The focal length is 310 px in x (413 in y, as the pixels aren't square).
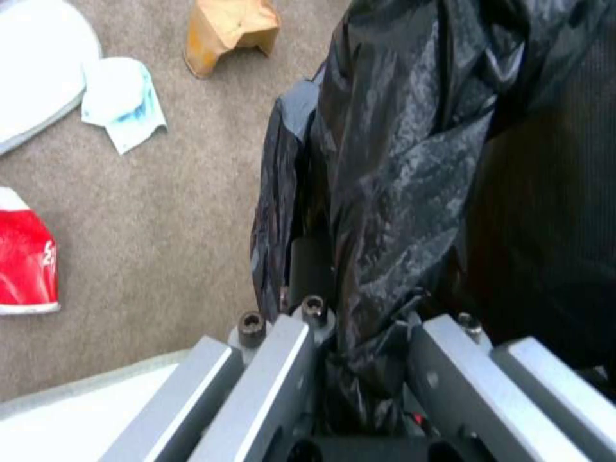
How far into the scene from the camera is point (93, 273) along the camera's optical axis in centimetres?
37.0

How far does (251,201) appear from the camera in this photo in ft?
1.603

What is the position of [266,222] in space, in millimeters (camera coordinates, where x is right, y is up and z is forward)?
(-18, 2, 141)

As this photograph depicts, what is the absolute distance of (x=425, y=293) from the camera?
0.088 meters

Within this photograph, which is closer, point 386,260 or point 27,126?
point 386,260

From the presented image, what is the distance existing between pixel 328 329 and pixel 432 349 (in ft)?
0.098

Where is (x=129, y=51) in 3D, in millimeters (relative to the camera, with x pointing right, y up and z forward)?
(-285, 214, 498)

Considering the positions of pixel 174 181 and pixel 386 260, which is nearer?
pixel 386 260

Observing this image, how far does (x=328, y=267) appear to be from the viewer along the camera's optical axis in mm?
111

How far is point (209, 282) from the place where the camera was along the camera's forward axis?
41.9cm

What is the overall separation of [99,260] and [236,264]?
6.55 inches

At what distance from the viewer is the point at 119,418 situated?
298mm

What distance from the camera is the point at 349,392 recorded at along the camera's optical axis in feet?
0.294

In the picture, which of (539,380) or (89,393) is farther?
(89,393)

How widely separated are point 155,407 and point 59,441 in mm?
314

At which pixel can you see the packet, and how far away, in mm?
(26, 262), 325 mm

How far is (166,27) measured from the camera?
0.544 metres
